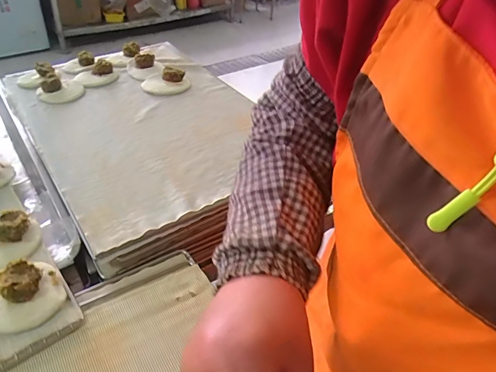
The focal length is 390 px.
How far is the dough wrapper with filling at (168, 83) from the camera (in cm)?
80.2
